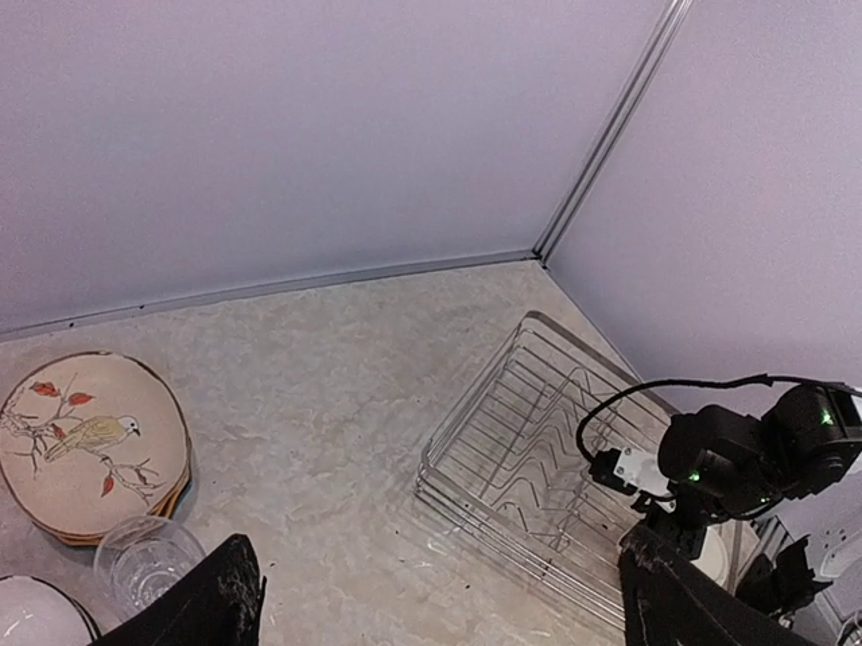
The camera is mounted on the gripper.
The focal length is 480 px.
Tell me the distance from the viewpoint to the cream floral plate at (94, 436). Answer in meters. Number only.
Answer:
0.367
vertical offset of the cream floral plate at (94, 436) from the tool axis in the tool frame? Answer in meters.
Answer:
0.171 down
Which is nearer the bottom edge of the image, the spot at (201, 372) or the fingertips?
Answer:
the fingertips
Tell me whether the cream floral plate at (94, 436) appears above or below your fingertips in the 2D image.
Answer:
above
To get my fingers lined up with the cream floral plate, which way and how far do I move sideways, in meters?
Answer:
0.323 left
